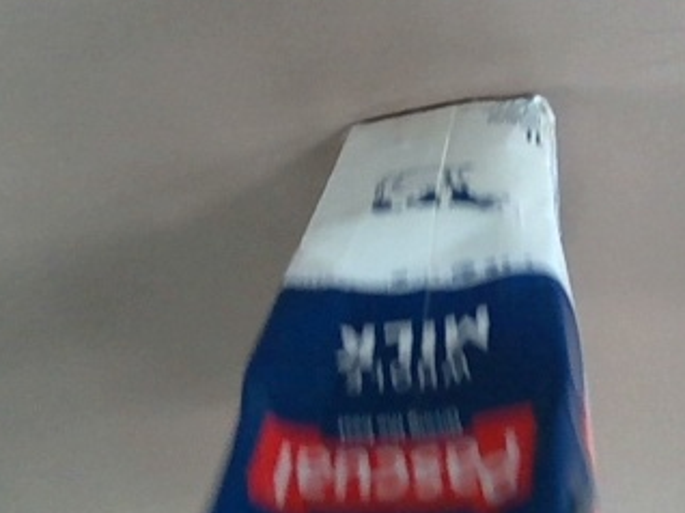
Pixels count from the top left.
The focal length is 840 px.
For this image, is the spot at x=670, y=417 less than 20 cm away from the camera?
no
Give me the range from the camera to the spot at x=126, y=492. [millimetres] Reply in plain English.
The estimated depth of the spot at x=126, y=492 from the camera is 398 mm.
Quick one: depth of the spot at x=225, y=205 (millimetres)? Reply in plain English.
From the viewpoint of this photo, the spot at x=225, y=205 is 325 mm away.
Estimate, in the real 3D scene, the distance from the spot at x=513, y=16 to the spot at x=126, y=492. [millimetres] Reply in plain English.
The actual distance between the spot at x=513, y=16 and the spot at x=126, y=492 is close to 274 mm.
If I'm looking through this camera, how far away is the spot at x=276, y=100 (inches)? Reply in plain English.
Along the camera's viewing axis, the spot at x=276, y=100 is 12.0 in out.
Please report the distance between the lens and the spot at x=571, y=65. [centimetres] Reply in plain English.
From the viewpoint of this photo, the spot at x=571, y=65 is 29.0 cm away.
